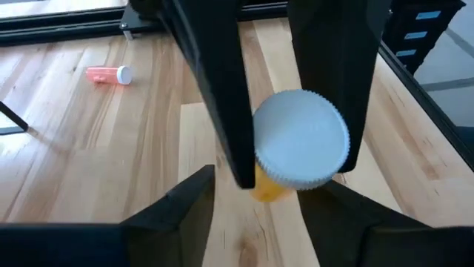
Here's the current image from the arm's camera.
The side offset from the fingertips to the cap works out to 8 mm right.
From the viewpoint of this photo, the cap is 67 mm away.
